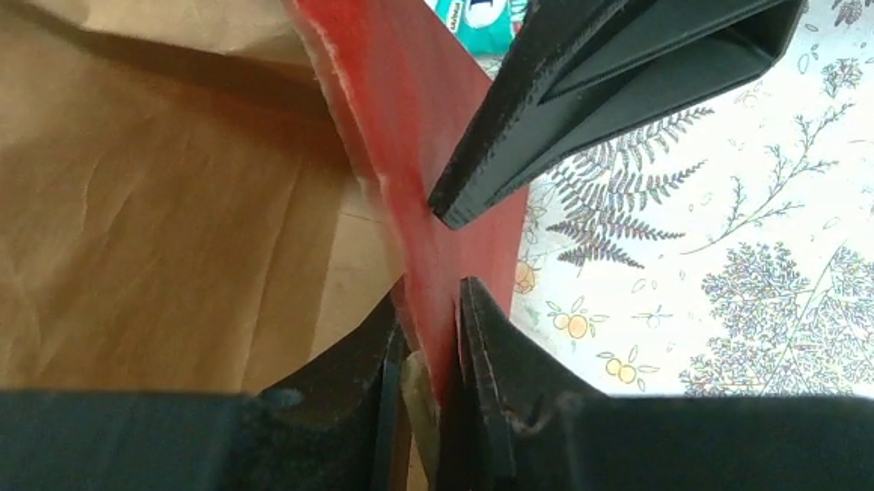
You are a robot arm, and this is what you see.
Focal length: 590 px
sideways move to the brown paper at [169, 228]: 11.7cm to the left
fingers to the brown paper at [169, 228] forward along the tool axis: 7.4cm
